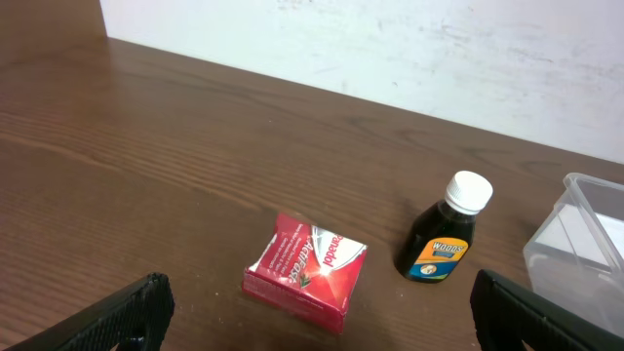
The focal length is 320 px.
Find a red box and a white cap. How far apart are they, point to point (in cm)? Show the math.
Red box: at (302, 276), depth ≈ 24.3 cm
White cap: at (469, 189), depth ≈ 23.4 cm
Difference across the image ≈ 14.1 cm
Depth difference = 24.3 - 23.4 = 0.9 cm
Straight-line distance = sqrt(difference across the image^2 + depth difference^2) = sqrt(14.1^2 + 0.9^2) = 14.1 cm
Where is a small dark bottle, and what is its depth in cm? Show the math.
Position in the image: (439, 243)
Opposite edges: (423, 212), (470, 245)
Size in pixels = sqrt((470 - 423)^2 + (245 - 212)^2) = 57 px
Actual size ≈ 4.7 cm
Distance = focal length * actual size / size in pixels = 320 * 4.7 / 57 = 26.4 cm
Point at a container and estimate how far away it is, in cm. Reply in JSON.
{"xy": [575, 247], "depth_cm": 26.9}
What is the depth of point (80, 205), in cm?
30.5
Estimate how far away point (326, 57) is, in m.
0.58
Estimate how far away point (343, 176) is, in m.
0.41
